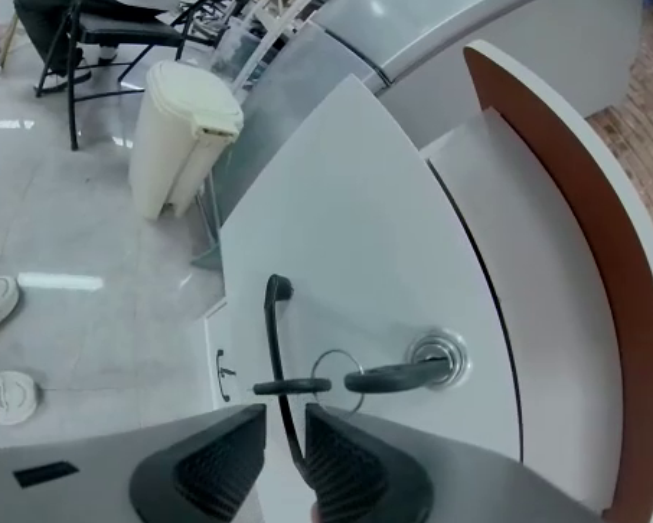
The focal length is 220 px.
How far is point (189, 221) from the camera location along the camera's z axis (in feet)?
2.233

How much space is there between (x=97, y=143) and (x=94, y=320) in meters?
0.698

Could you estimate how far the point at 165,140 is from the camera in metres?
0.393

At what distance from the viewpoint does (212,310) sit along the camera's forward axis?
1.584 ft

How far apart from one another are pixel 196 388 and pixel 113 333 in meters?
0.277

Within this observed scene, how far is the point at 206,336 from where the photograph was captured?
0.494 m

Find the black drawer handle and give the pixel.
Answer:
(273,346)

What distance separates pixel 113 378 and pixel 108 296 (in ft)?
0.734

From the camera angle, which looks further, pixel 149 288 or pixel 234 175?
pixel 234 175

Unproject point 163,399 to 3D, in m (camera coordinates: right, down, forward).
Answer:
(-0.412, 0.353, 0.392)

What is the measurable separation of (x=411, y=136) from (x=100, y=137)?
1.067 m

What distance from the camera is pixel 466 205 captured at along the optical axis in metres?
0.170

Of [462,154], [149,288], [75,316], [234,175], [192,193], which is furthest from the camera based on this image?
[234,175]

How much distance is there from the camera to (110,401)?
296 millimetres

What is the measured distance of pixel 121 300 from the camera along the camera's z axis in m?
0.424

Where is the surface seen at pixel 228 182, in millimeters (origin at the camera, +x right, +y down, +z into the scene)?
(-330, -289, 710)

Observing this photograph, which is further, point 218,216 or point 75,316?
point 218,216

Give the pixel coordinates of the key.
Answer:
(397, 378)

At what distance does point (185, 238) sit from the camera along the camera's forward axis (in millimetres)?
644
